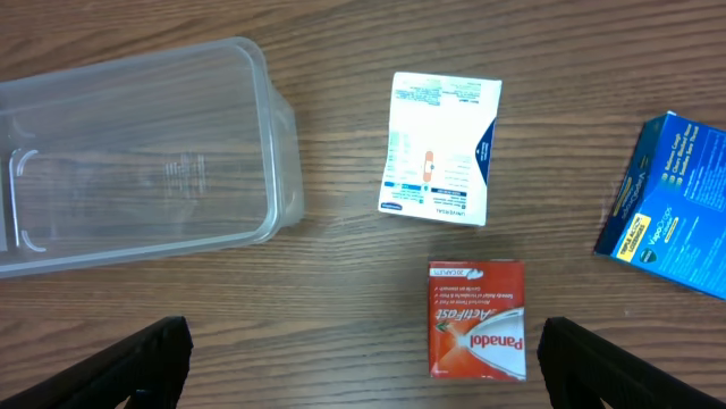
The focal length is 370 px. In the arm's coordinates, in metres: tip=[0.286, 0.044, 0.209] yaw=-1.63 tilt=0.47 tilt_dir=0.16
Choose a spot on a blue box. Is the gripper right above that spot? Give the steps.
Blue box: pixel (664, 232)
Where the gripper would land: (390, 251)
Offset right in the picture ≈ 0.194 m
Offset up in the picture ≈ 0.020 m
Picture right, in the arm's axes = (cos(yaw), sin(yaw)) = (cos(-1.63), sin(-1.63)) = (-0.059, -0.998)
Picture up, in the arm's axes = (-sin(yaw), cos(yaw)) = (0.998, -0.059)
Move = offset right × picture right + offset up × picture up = 0.194 × (-0.059, -0.998) + 0.020 × (0.998, -0.059) = (0.009, -0.195) m
Target = tip + move = (0.286, 0.044) + (0.009, -0.195) = (0.295, -0.151) m
Length of the move = √(0.009² + (-0.195)²) = 0.195 m
Lined up (within 0.02 m)? 0.195 ≥ 0.02, so no
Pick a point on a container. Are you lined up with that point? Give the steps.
Container: pixel (150, 152)
Where the gripper would land: (390, 251)
Offset right in the picture ≈ -0.228 m
Offset up in the picture ≈ 0.088 m
Picture right, in the arm's axes = (cos(yaw), sin(yaw)) = (cos(-1.63), sin(-1.63)) = (-0.059, -0.998)
Picture up, in the arm's axes = (-sin(yaw), cos(yaw)) = (0.998, -0.059)
Move = offset right × picture right + offset up × picture up = -0.228 × (-0.059, -0.998) + 0.088 × (0.998, -0.059) = (0.101, 0.222) m
Target = tip + move = (0.286, 0.044) + (0.101, 0.222) = (0.387, 0.266) m
Length of the move = √(0.101² + 0.222²) = 0.244 m
Lined up (within 0.02 m)? 0.244 ≥ 0.02, so no
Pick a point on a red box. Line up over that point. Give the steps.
Red box: pixel (478, 350)
Where the gripper would land: (390, 251)
Offset right in the picture ≈ 0.066 m
Offset up in the picture ≈ -0.069 m
Picture right, in the arm's axes = (cos(yaw), sin(yaw)) = (cos(-1.63), sin(-1.63)) = (-0.059, -0.998)
Picture up, in the arm's axes = (-sin(yaw), cos(yaw)) = (0.998, -0.059)
Move = offset right × picture right + offset up × picture up = 0.066 × (-0.059, -0.998) + (-0.069) × (0.998, -0.059) = (-0.073, -0.062) m
Target = tip + move = (0.286, 0.044) + (-0.073, -0.062) = (0.213, -0.018) m
Length of the move = √((-0.073)² + (-0.062)²) = 0.096 m
Lined up to begin with (within 0.02 m)? 0.096 ≥ 0.02, so no
